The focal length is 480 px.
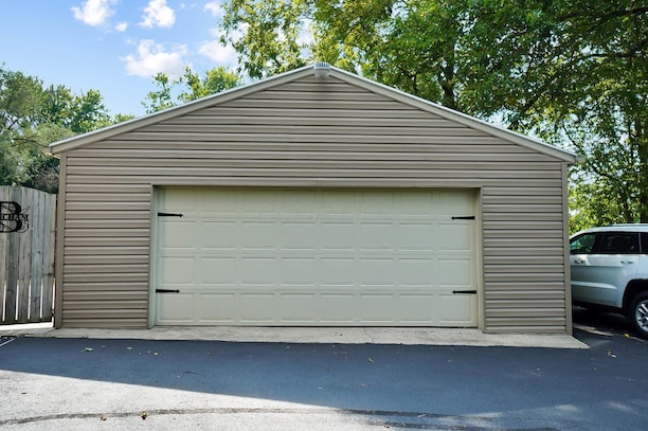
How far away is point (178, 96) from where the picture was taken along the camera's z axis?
1484 inches

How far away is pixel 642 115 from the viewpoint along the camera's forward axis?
40.9ft

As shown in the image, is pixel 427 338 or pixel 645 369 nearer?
pixel 645 369

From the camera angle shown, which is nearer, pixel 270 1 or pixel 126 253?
pixel 126 253

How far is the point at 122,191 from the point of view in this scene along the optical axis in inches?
266

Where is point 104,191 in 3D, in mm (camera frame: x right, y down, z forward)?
(-3060, -340, 6749)

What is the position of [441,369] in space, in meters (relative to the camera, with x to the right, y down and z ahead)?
(1.23, 1.62, 5.11)

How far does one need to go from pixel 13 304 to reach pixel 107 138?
2603 mm

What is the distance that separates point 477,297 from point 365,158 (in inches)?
102

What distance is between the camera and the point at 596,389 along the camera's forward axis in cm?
456

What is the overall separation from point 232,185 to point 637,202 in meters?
12.4

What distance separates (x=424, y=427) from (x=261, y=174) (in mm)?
4264

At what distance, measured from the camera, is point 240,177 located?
22.4 feet

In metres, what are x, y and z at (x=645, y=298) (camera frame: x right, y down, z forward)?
(4.54, 1.17, 6.86)

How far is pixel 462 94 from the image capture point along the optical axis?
46.4 feet

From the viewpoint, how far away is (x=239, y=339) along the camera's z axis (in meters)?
6.26

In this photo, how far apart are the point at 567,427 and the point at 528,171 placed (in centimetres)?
425

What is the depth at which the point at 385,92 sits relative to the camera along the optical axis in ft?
23.0

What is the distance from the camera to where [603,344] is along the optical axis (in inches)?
256

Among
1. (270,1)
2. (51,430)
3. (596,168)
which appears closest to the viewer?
(51,430)

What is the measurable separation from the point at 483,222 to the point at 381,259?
5.07 feet

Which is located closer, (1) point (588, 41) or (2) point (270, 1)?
(1) point (588, 41)

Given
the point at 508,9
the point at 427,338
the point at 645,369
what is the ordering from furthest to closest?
the point at 508,9, the point at 427,338, the point at 645,369
